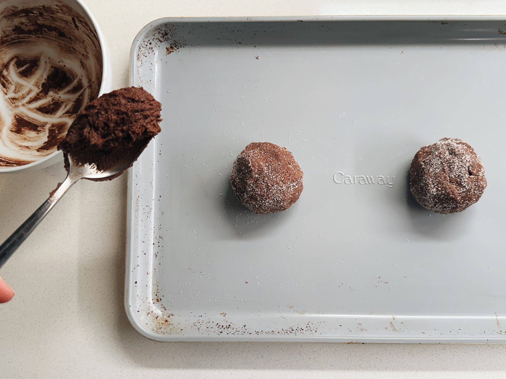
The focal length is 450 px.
> How wide does the hand have to open to take the cookie dough ball at (447, 176)?
about 0.056 m
> Report the longest visible dimension of the scoop of chocolate dough at (112, 128).
about 0.065 m
> Please tell me whether the cookie dough ball at (447, 176) or the scoop of chocolate dough at (112, 128) is farther from the camera.
the cookie dough ball
